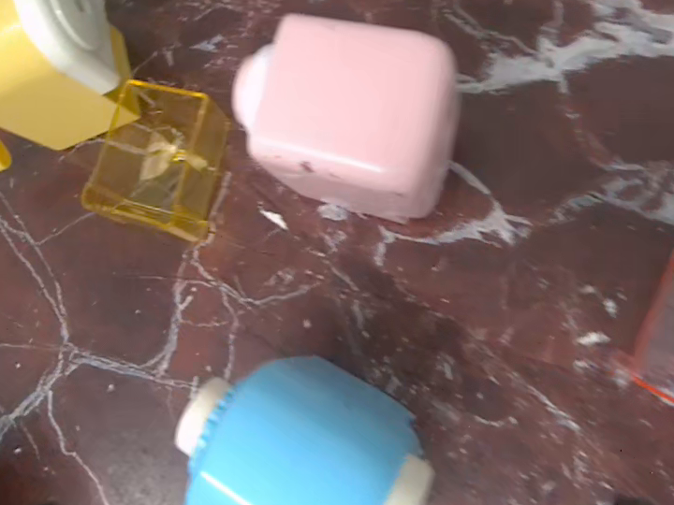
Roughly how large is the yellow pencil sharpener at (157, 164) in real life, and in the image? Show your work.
Physical size: about 6.5 cm
Edges: (141, 224), (179, 89)
Size in pixels = sqrt((179 - 141)^2 + (224 - 89)^2) = 140 px
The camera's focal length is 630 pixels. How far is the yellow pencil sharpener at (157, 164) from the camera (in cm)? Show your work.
Depth = focal length * physical size / size in pixels = 630 * 6.5 / 140 = 29.2 cm
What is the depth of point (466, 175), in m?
0.278
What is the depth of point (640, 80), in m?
0.270
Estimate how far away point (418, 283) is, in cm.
27.2
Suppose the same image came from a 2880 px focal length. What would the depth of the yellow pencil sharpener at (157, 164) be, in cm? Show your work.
Depth = focal length * physical size / size in pixels = 2880 * 6.5 / 140 = 133.7 cm
